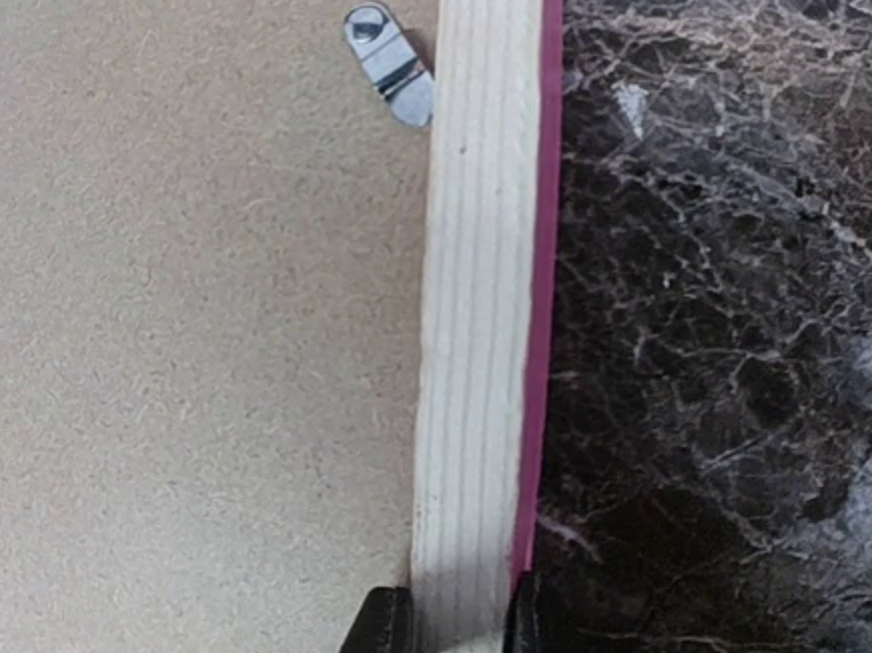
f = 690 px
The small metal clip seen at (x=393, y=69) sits 4 in from the camera.
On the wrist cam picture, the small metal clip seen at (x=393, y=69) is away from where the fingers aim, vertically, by 3 in up.
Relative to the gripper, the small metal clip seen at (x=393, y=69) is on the left.
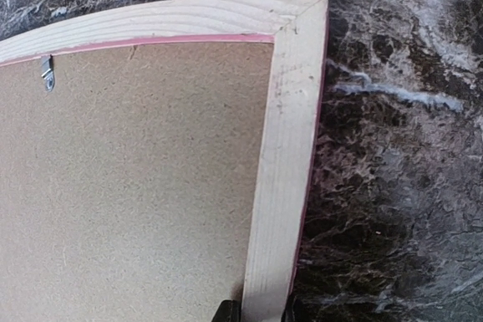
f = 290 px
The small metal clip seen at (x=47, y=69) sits 4 in from the camera.
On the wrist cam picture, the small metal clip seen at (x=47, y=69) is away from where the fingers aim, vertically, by 3 in up.
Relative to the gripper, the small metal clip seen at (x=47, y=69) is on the left.
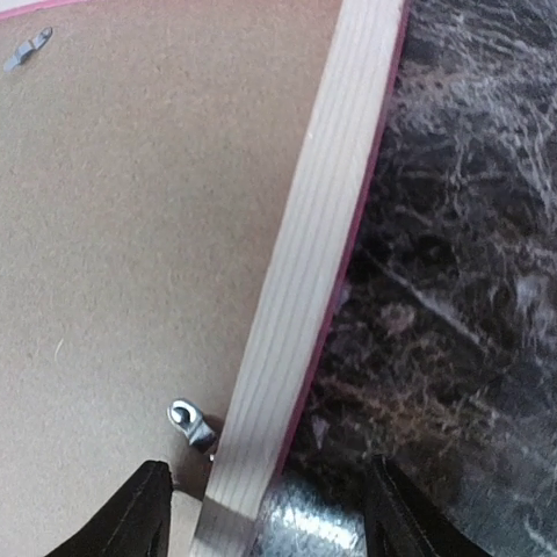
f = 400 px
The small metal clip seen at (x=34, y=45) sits 5 in from the camera.
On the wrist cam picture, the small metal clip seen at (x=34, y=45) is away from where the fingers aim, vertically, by 5 in up.
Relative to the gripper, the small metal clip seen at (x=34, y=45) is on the left.
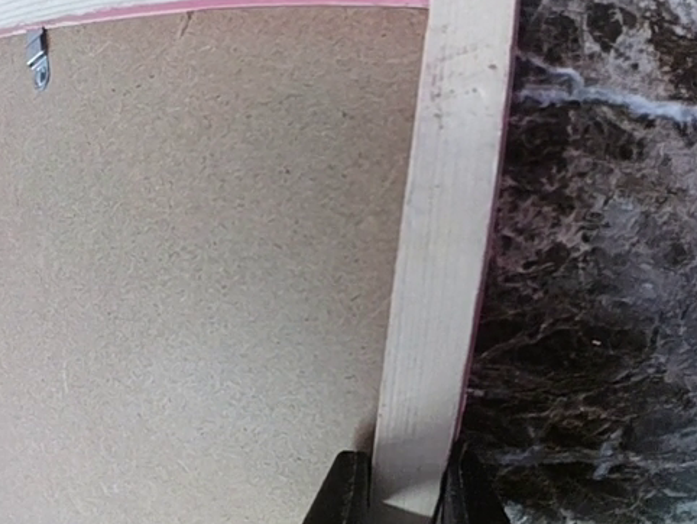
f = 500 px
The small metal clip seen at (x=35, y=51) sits 4 in from the camera.
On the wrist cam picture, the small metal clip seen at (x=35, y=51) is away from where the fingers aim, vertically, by 3 in up.
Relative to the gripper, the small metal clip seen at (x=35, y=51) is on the left.
